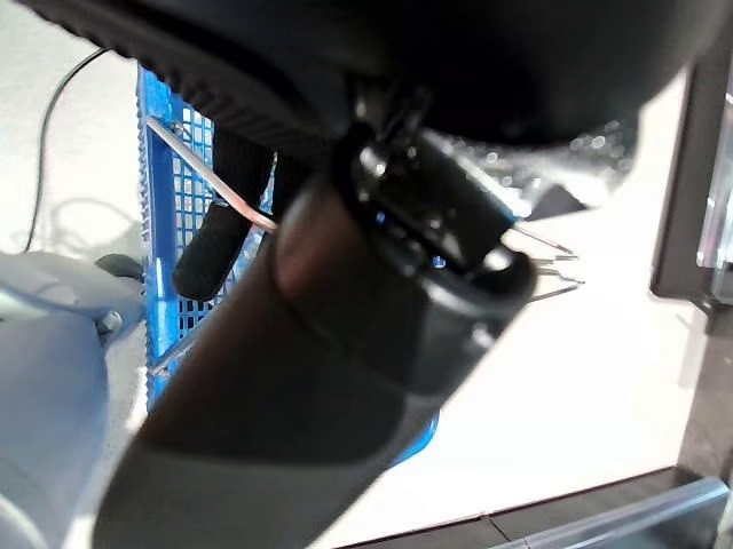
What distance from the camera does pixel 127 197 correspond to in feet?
1.395

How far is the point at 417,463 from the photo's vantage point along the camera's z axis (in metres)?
0.656

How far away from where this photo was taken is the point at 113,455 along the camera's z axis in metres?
0.453

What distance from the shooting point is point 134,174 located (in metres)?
0.425

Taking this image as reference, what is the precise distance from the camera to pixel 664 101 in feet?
2.565

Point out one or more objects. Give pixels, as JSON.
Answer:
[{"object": "metal handle", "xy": [195, 162]}]

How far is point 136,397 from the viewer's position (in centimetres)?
45.1

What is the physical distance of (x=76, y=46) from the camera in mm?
383
